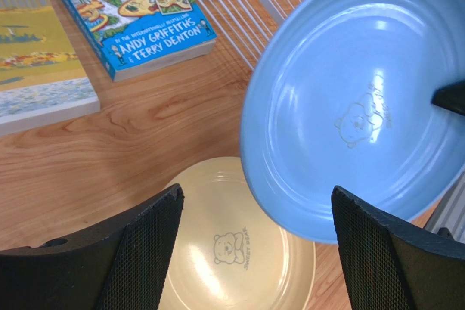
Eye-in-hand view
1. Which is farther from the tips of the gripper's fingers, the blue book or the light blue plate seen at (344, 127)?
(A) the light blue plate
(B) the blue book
B
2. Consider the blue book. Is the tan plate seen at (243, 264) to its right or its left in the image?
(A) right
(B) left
A
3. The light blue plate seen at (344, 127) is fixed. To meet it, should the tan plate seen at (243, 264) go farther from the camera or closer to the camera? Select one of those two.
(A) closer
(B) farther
A
